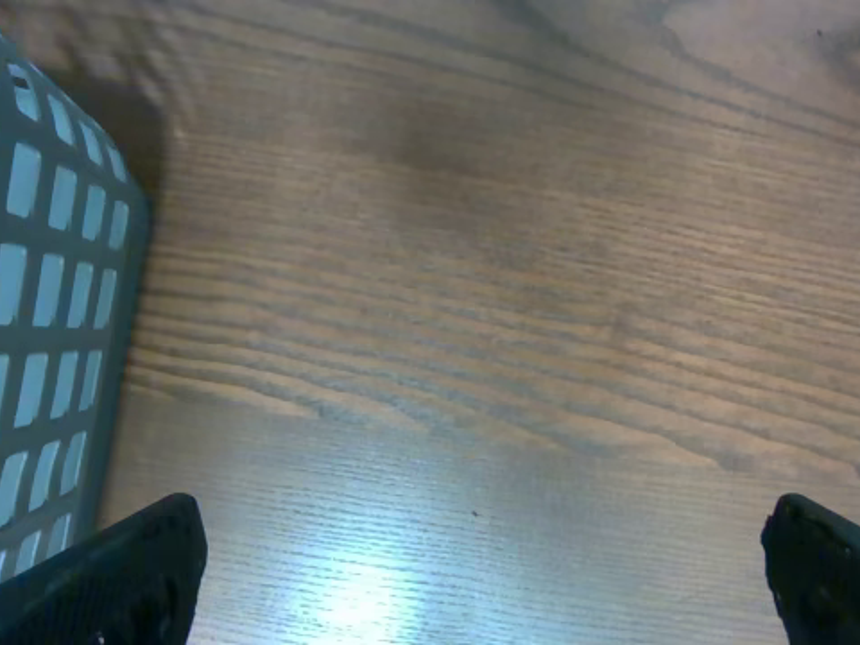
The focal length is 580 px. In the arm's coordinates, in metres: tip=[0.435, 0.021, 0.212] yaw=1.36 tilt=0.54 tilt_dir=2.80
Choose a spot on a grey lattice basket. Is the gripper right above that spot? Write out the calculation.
Grey lattice basket: pixel (22, 203)
Where the gripper would land: (444, 419)
Error right in the picture ≈ -0.141 m
Error up in the picture ≈ 0.079 m
Picture right, in the arm's axes = (cos(yaw), sin(yaw)) = (cos(1.36), sin(1.36)) = (0.209, 0.978)
Picture up, in the arm's axes = (-sin(yaw), cos(yaw)) = (-0.978, 0.209)
Move = error right · picture right + error up · picture up = -0.141 · (0.209, 0.978) + 0.079 · (-0.978, 0.209) = (-0.107, -0.121) m
Target = tip + move = (0.435, 0.021) + (-0.107, -0.121) = (0.328, -0.100) m
Distance to move = √((-0.107)² + (-0.121)²) = 0.162 m
Lined up (within 0.02 m)? 0.162 ≥ 0.02, so no
